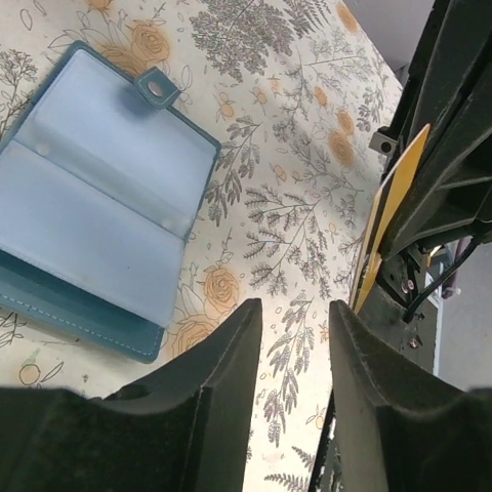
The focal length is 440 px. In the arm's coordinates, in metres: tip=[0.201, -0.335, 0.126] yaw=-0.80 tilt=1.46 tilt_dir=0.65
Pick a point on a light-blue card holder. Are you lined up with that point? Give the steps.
Light-blue card holder: pixel (59, 236)
Going straight down, the gripper lands at: (148, 363)
Offset right in the picture ≈ -0.055 m
Offset up in the picture ≈ 0.042 m
Picture right, in the arm's axes = (cos(yaw), sin(yaw)) = (cos(-0.80), sin(-0.80)) = (0.697, -0.717)
Picture up, in the arm's axes = (-sin(yaw), cos(yaw)) = (0.717, 0.697)
Move = offset right · picture right + offset up · picture up = -0.055 · (0.697, -0.717) + 0.042 · (0.717, 0.697) = (-0.008, 0.069) m
New position = tip + move = (0.201, -0.335) + (-0.008, 0.069) = (0.193, -0.266) m
Length of the move = √((-0.008)² + 0.069²) = 0.069 m
Lined up (within 0.02 m)? 0.069 ≥ 0.02, so no
